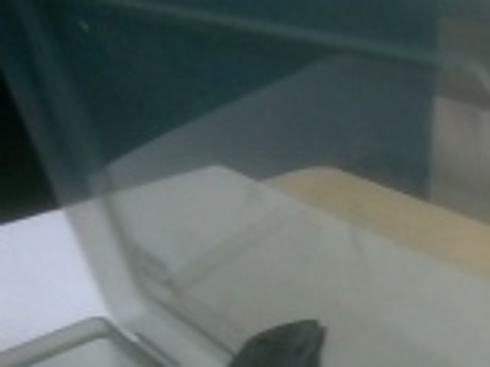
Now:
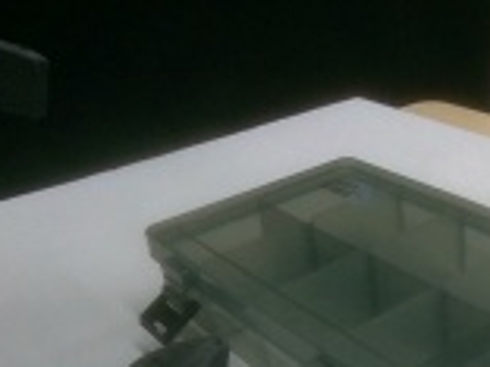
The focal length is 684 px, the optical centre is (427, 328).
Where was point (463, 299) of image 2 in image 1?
out of view
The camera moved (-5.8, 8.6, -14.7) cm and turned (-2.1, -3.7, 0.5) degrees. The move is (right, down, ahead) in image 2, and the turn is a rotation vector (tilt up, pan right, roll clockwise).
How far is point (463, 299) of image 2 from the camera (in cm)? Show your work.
In image 1: out of view, so can't triangulate
Depth by eye: about 28.2 cm
